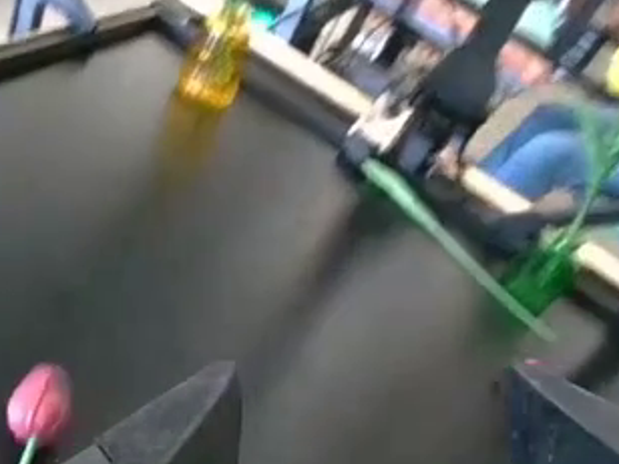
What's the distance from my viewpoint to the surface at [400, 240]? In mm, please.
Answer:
716 mm
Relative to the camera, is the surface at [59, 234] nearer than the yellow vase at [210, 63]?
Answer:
yes
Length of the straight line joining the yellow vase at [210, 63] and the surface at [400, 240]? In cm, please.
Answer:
28.1 cm
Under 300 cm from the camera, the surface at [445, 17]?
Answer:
yes
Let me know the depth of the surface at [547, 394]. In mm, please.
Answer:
88 mm
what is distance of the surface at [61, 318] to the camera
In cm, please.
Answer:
44.2 cm
